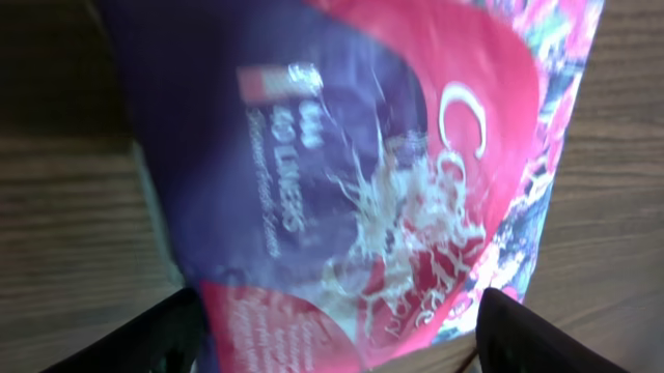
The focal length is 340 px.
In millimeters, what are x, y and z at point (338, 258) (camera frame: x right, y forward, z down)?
(2, 91, 19)

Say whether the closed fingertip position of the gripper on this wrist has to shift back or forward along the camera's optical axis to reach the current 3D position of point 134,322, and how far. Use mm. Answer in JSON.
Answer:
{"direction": "back", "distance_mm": 22}

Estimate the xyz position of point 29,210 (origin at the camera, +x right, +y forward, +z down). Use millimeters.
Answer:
(-104, 114, 8)

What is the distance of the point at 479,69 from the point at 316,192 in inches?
1.92

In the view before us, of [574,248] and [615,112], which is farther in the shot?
[574,248]

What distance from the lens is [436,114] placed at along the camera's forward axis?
3.15 inches

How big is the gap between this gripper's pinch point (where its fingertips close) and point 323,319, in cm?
0.8

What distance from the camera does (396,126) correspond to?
0.257ft

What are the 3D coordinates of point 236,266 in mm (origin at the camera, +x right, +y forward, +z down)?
(-24, 84, 20)

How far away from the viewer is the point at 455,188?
0.295 feet

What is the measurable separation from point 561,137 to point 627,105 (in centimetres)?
13.9

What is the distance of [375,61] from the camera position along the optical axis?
0.238 ft

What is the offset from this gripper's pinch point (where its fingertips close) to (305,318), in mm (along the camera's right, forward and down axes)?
(-7, 3, 5)

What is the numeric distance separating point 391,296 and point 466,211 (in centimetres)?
3.4

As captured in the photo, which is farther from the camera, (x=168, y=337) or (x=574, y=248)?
(x=574, y=248)

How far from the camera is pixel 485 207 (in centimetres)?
9.7

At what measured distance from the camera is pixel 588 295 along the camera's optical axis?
0.27 meters

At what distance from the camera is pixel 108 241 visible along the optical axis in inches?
5.01

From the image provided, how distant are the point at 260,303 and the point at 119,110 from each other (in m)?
0.08

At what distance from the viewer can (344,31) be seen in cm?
7.0

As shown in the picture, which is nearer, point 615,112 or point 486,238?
point 486,238

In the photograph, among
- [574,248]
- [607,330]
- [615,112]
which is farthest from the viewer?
[607,330]

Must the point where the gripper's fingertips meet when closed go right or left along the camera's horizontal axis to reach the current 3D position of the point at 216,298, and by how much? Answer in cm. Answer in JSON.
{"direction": "left", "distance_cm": 2.9}

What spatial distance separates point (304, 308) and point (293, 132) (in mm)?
52

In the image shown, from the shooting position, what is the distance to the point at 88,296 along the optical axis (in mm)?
134

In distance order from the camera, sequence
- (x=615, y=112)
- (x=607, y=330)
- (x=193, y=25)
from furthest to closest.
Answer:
(x=607, y=330) > (x=615, y=112) > (x=193, y=25)
